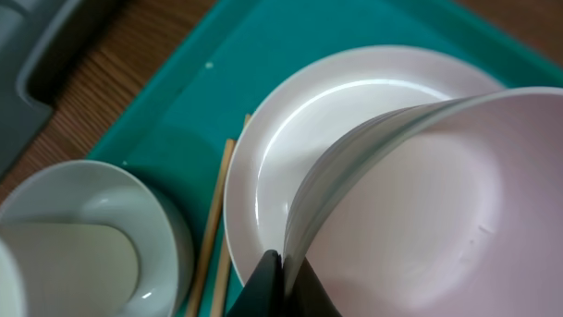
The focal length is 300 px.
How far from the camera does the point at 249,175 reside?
18.6 cm

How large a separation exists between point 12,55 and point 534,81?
0.324 metres

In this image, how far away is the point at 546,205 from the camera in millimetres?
113

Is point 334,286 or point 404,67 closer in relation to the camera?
point 334,286

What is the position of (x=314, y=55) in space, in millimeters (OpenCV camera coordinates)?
(23, -71, 206)

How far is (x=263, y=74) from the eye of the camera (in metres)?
0.209

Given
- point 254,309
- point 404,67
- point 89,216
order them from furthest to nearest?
point 89,216 → point 404,67 → point 254,309

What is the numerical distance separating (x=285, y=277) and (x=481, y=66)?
192 millimetres

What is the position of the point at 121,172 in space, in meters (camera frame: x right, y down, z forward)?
(-0.088, 0.008, 0.164)

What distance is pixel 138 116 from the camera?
20.9 cm

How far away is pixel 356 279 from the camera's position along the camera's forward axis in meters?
0.125

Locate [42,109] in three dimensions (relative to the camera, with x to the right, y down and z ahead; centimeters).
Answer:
(-17.9, -3.7, 22.4)

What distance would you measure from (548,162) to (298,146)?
0.121m

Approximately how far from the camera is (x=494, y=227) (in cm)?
12.6

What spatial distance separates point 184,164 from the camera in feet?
0.687

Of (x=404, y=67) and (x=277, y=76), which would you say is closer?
(x=404, y=67)

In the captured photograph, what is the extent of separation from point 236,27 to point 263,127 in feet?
0.277

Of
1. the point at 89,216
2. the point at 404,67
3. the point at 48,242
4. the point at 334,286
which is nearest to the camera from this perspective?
the point at 334,286

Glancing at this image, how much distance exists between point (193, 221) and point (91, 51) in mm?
159

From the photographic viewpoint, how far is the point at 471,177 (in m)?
0.122

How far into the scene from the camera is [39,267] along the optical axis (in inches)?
4.99

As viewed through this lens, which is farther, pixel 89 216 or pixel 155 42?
pixel 155 42

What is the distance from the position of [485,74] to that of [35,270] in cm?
26.2
